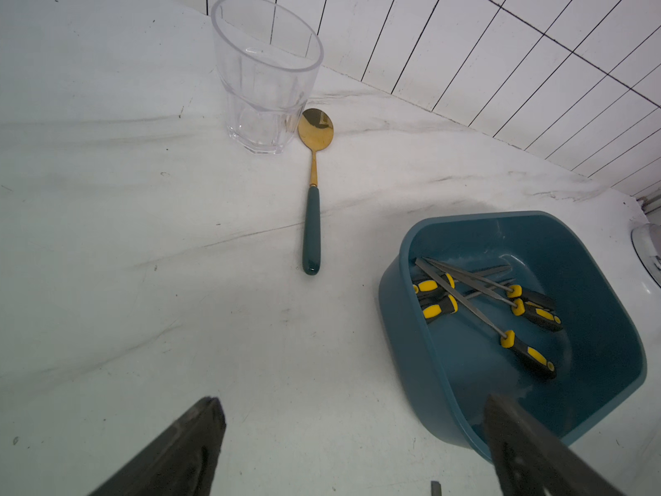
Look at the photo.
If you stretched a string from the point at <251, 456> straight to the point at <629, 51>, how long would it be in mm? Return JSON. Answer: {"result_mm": 629}
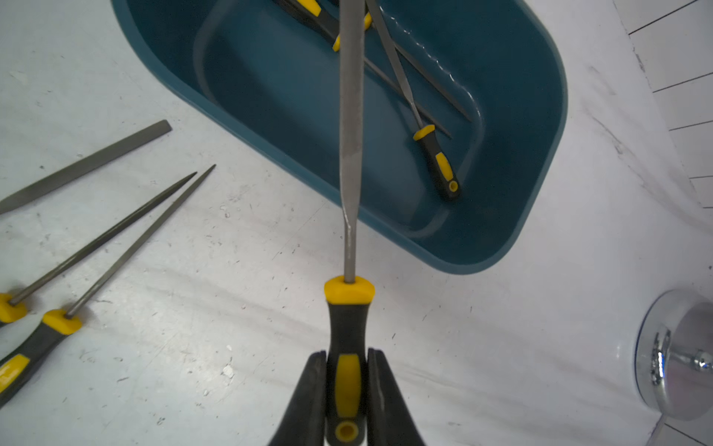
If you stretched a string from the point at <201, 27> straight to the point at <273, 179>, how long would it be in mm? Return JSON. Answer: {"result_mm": 102}
